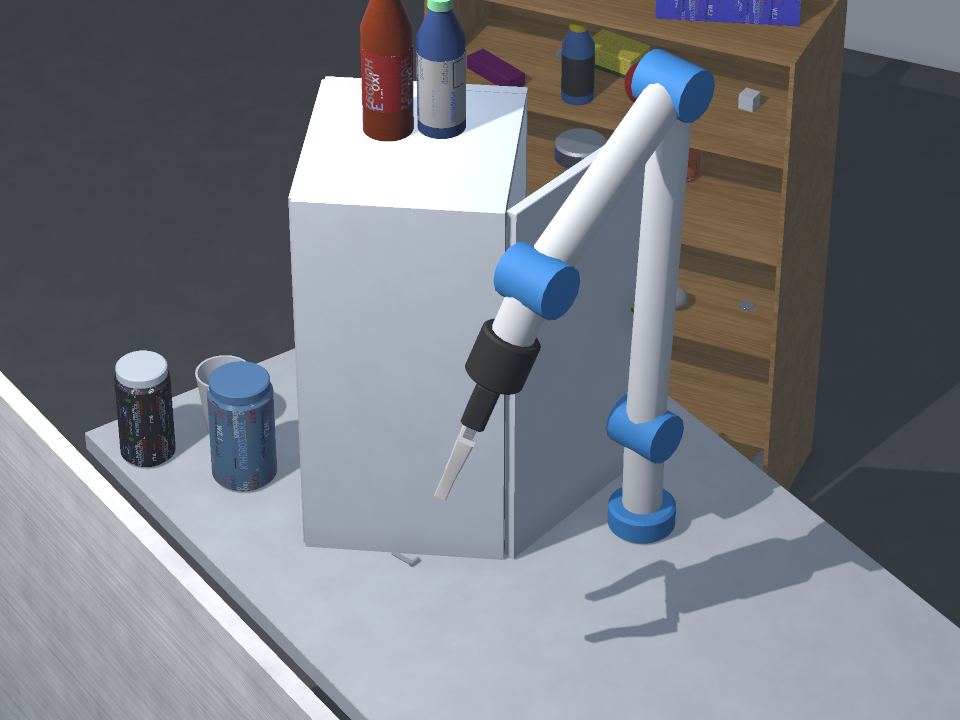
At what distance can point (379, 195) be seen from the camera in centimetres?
353.9

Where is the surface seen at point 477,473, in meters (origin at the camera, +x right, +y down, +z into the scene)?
(-0.003, 0.136, 3.734)

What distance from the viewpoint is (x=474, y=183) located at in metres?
3.56

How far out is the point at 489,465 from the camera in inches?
146.65

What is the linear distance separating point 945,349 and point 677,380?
0.64m

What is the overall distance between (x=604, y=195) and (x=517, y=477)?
467mm

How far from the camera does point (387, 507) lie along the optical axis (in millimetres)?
3780

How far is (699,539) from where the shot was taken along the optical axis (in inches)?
151.25

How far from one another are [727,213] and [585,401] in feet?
3.88

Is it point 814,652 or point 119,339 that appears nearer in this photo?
point 814,652

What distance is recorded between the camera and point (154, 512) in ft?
12.84

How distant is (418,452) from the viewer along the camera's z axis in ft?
12.22

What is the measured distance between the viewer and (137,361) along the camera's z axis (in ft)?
12.81

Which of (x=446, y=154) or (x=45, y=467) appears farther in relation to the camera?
(x=446, y=154)

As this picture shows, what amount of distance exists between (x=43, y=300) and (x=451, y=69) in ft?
7.33

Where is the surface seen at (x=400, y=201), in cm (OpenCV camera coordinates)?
(-9.0, -18.0, 352.9)

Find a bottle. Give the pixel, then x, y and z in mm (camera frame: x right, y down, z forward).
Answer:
[441, 72], at (-44, -331, 3582)
